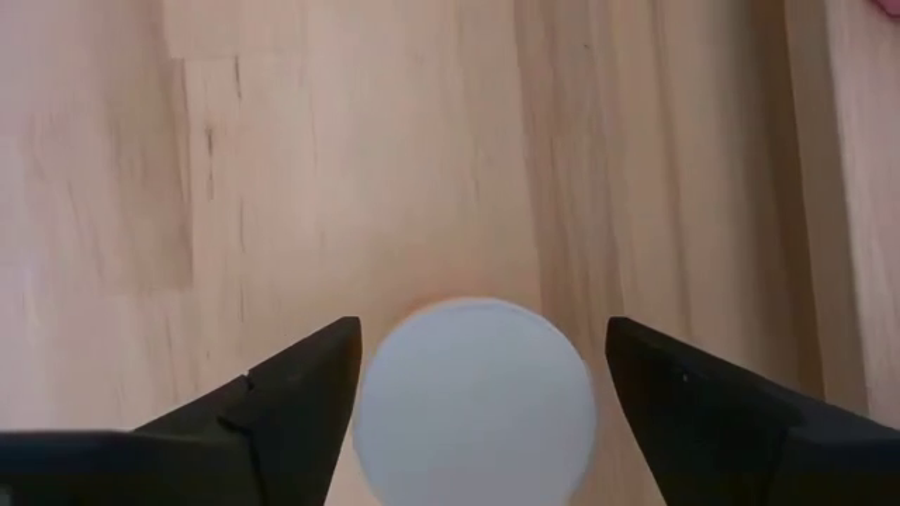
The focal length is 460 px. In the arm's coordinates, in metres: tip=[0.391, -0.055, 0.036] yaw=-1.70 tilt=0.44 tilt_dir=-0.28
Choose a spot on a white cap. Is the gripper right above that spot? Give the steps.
White cap: pixel (473, 394)
Spot straight below the gripper: (492, 333)
Error right in the image ≈ -0.008 m
Error up in the image ≈ -0.008 m
Image right, in the arm's axes = (cos(yaw), sin(yaw)) = (cos(-1.70), sin(-1.70)) = (-0.129, -0.992)
Image up, in the arm's axes = (-sin(yaw), cos(yaw)) = (0.992, -0.129)
Move = error right × image right + error up × image up = -0.008 × (-0.129, -0.992) + (-0.008) × (0.992, -0.129) = (-0.007, 0.009) m
Goal = tip + move = (0.391, -0.055) + (-0.007, 0.009) = (0.384, -0.046) m
Distance to move = √((-0.007)² + 0.009²) = 0.011 m
Lined up (within 0.02 m)? 0.011 < 0.02, so yes
